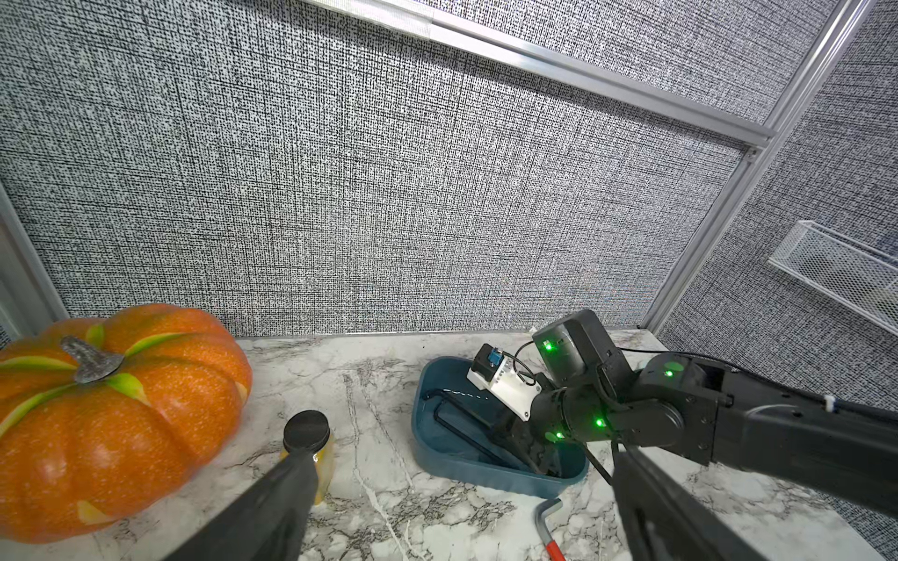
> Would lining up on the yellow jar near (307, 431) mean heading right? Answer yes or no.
No.
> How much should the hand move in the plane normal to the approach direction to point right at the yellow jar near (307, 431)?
To center the yellow jar near (307, 431) on the tool axis, the gripper moves 15.4 cm to the left and 17.9 cm down.
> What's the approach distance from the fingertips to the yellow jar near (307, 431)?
Measured along the approach axis, the fingertips are short of the yellow jar near (307, 431) by 15.9 cm.
